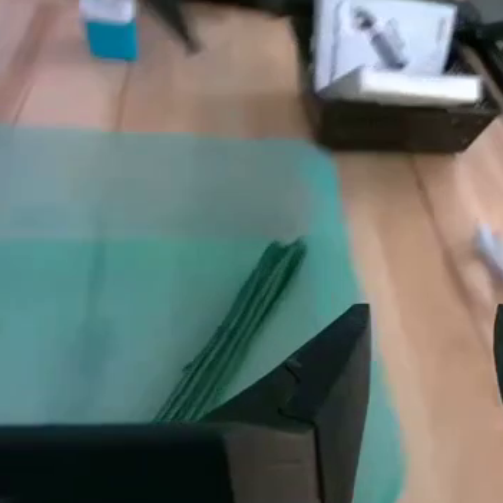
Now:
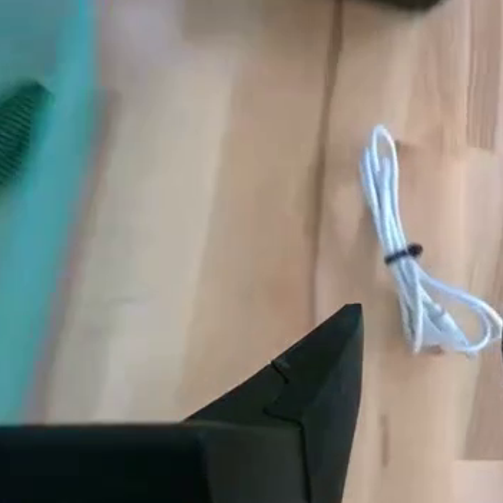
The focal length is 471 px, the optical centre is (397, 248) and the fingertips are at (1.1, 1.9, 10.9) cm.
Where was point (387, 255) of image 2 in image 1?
out of view
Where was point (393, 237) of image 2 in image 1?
out of view
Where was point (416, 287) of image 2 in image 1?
out of view
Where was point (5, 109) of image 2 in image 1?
[273, 260]
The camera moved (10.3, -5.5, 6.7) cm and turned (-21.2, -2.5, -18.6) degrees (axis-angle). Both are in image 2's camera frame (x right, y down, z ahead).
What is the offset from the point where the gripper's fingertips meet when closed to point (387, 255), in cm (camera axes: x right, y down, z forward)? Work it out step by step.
Same point in image 1: out of view, so can't triangulate
Estimated depth ≈ 22.6 cm
Right of the camera = (x - centre x) * depth / focal length = (387 - 397) * 22.6 / 471 = -0.5 cm
Down from the camera = (y - centre y) * depth / focal length = (255 - 248) * 22.6 / 471 = 0.3 cm
Offset = (right, down, depth) - fingertips = (-0.5, 0.3, 22.6) - (1.1, 1.9, 10.9) = (-1.6, -1.6, 11.7) cm
Between the fingers? no
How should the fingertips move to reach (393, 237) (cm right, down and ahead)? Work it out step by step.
Same point in image 1: out of view, so can't triangulate
Estimated depth ≈ 22.7 cm
Right of the camera = (x - centre x) * depth / focal length = (393 - 397) * 22.7 / 471 = -0.2 cm
Down from the camera = (y - centre y) * depth / focal length = (237 - 248) * 22.7 / 471 = -0.5 cm
Offset = (right, down, depth) - fingertips = (-0.2, -0.5, 22.7) - (1.1, 1.9, 10.9) = (-1.3, -2.4, 11.8) cm
Between the fingers? no
